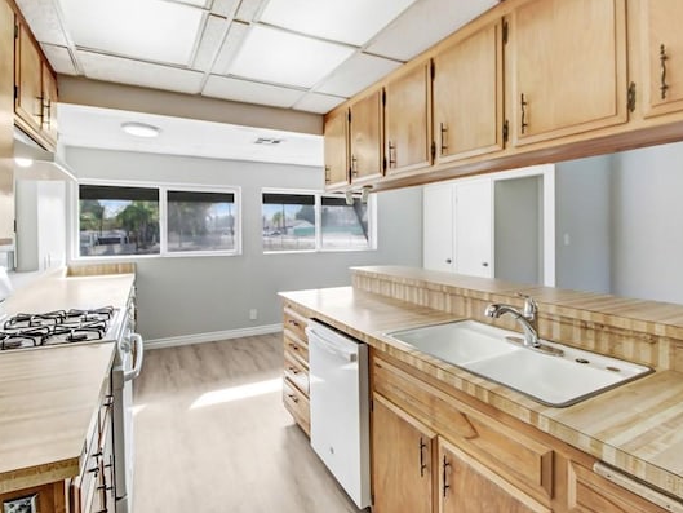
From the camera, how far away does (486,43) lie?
5.74 feet

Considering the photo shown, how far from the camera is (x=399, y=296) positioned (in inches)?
100

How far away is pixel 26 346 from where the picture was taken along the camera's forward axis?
58.7 inches

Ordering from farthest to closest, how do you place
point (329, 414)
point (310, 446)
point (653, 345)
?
point (310, 446), point (329, 414), point (653, 345)

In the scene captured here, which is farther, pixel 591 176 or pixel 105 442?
pixel 591 176

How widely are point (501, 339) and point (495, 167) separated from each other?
0.92 m

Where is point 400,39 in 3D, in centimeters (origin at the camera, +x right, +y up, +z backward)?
(31, 112, -197)

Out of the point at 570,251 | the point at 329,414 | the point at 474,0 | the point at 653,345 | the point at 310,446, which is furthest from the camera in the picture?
the point at 570,251

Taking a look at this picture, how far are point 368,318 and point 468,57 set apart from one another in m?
1.38

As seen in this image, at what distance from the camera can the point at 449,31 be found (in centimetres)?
189

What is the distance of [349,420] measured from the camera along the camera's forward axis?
1827 mm

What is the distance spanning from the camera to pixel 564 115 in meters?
1.46

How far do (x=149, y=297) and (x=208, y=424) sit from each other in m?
2.32

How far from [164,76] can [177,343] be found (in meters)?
3.26

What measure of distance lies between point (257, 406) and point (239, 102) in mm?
2344

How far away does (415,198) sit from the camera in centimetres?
622

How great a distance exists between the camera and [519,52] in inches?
63.3

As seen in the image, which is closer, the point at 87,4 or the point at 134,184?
the point at 87,4

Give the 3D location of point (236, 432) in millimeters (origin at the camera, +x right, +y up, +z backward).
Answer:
(-719, -1208, -2667)

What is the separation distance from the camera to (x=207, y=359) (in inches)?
164

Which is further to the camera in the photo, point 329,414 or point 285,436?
point 285,436

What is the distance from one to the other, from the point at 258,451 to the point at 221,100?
2.43m

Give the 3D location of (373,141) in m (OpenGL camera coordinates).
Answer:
(0.22, 0.78, -2.59)
